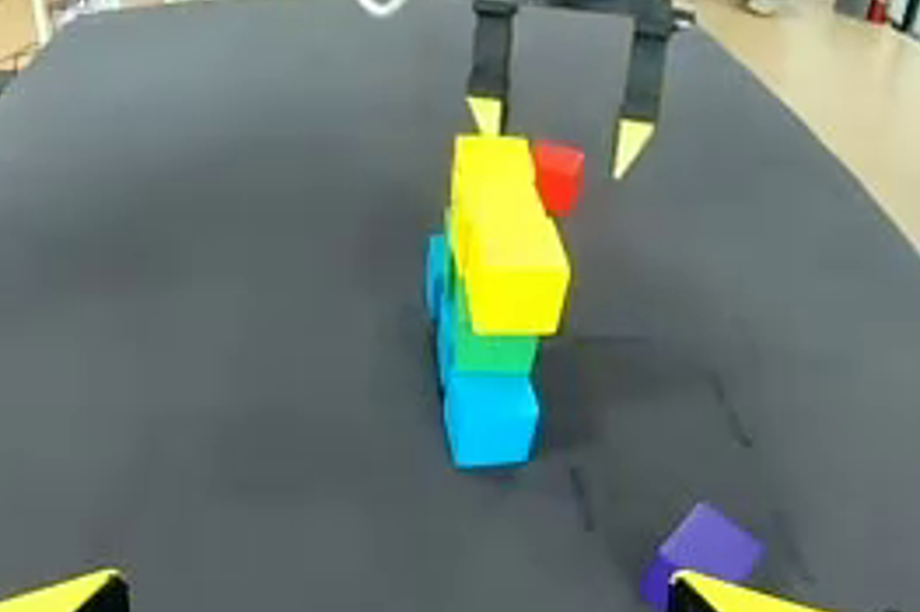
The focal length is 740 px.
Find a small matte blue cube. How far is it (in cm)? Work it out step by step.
Location: (491, 410)
Endpoints: (446, 421), (536, 421)
Span in pixels = 536 - 446 = 90 px
Real span ≈ 3.5 cm
Depth = focal length × real span / span in pixels = 740 × 3.5 / 90 = 28.8 cm
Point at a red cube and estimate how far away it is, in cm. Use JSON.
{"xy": [554, 159], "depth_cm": 41.9}
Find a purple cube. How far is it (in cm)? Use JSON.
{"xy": [708, 543], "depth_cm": 23.2}
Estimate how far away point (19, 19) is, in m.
2.86
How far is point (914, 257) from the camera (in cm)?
42.2
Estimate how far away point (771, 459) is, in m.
0.30
